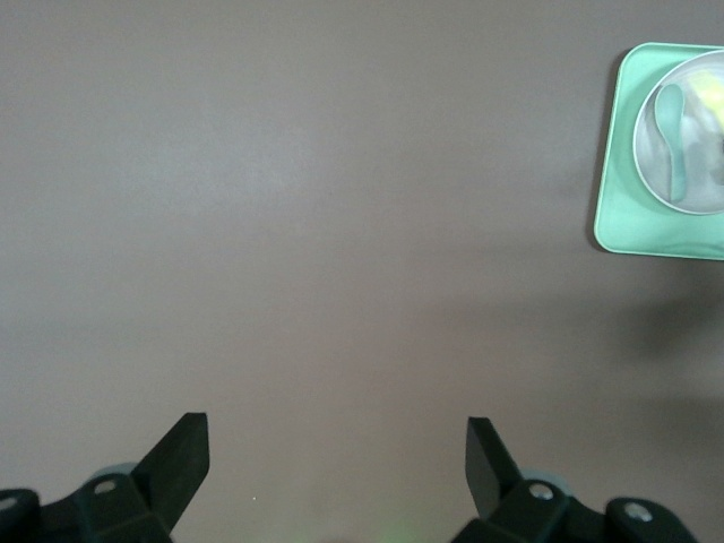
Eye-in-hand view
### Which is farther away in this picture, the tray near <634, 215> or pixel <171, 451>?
tray near <634, 215>

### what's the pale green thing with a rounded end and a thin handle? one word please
spoon

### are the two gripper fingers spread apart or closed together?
they're spread apart, with a wide gap between them.

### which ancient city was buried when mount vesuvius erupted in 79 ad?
pompeii was buried by that eruption, along with nearby towns like herculaneum.

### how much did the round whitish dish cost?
i can't tell what it cost from the photo.

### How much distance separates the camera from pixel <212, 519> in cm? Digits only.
68.6

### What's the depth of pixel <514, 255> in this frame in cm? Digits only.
60.8

